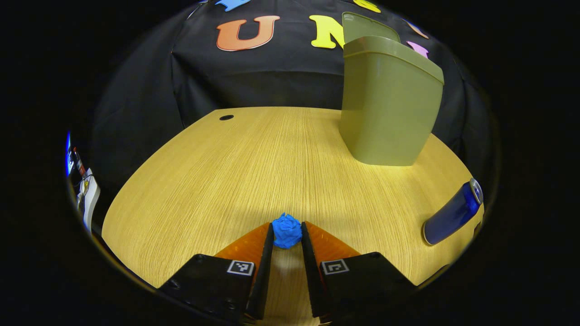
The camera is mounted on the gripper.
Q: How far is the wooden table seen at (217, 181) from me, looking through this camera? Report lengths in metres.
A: Approx. 0.225 metres
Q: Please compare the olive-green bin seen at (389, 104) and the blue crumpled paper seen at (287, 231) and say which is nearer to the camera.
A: The blue crumpled paper
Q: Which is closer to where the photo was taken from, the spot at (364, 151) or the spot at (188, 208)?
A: The spot at (188, 208)
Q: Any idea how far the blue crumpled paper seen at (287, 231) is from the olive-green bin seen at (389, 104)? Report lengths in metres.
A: Approx. 0.244 metres
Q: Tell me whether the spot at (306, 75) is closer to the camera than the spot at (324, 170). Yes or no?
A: No
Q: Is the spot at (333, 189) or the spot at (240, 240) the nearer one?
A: The spot at (240, 240)
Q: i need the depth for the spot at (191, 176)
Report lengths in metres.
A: Approx. 0.232 metres
